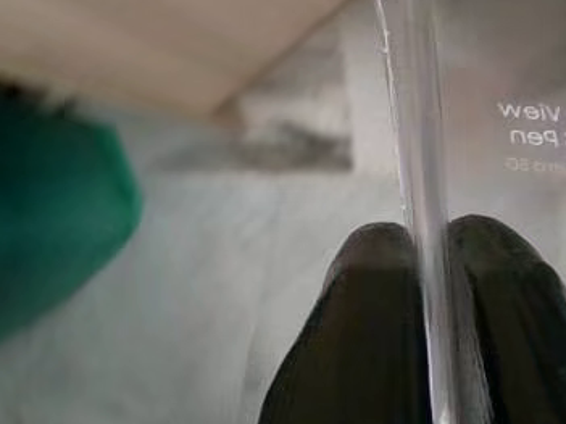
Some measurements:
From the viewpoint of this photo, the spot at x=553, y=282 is 0.072 meters away.
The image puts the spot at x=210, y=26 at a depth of 0.609 meters.
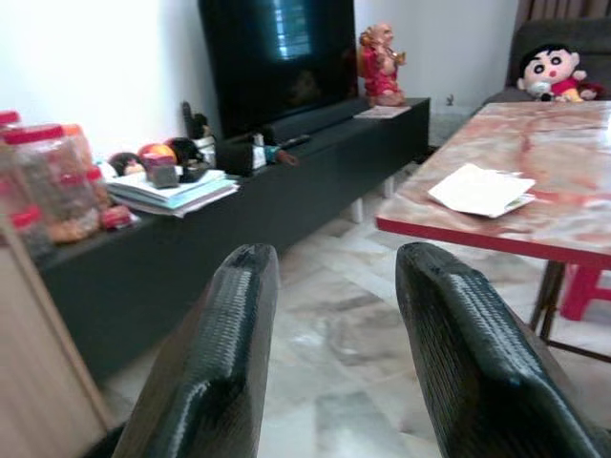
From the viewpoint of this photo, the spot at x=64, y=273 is 0.834 meters away.
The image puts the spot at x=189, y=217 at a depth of 1.050 meters.
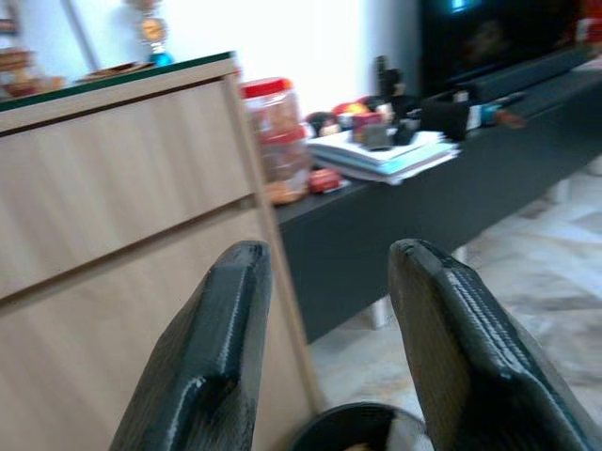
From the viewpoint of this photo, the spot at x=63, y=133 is 0.368 meters away.
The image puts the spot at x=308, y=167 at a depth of 0.902 meters.
